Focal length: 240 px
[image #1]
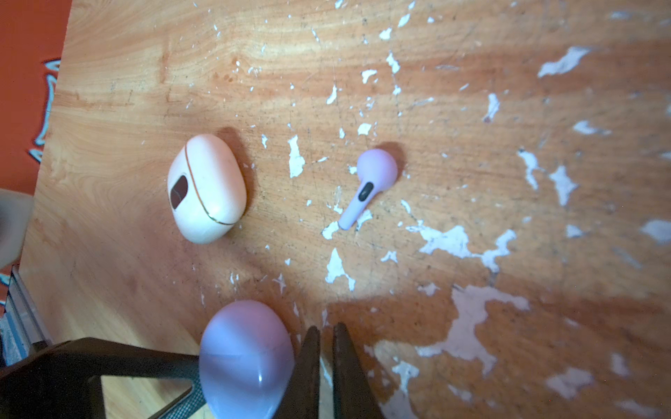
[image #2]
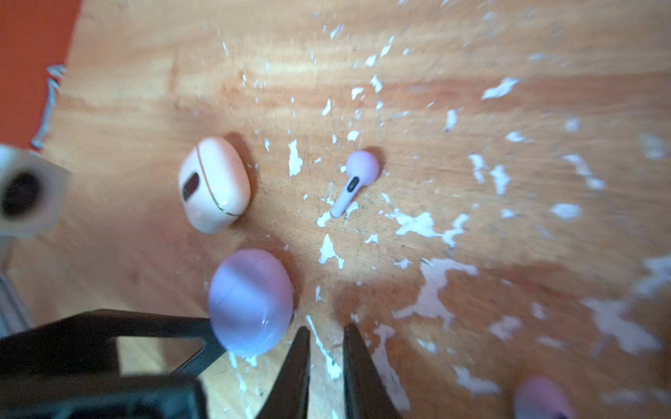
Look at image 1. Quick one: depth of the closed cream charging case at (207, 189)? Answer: approximately 11.5 centimeters
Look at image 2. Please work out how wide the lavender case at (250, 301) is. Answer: approximately 4.5 centimeters
